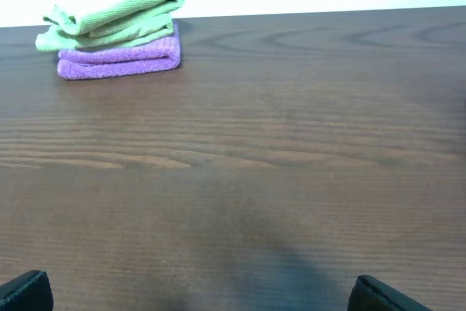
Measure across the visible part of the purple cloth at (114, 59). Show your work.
Actual span ≈ 15.5 cm
Edges: (58, 73), (179, 44)
Apparent span = √((179 − 58)² + (73 − 44)²) = 124 px
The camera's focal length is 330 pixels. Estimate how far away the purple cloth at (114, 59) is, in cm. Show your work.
Depth = focal length × actual span ÷ apparent span = 330 × 15.5 ÷ 124 = 41.2 cm
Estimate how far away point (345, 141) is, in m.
0.296
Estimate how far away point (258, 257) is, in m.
0.220
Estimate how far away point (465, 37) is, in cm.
42.2
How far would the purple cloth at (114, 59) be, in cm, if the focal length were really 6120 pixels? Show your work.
Depth = focal length × actual span ÷ apparent span = 6120 × 15.5 ÷ 124 = 765.0 cm
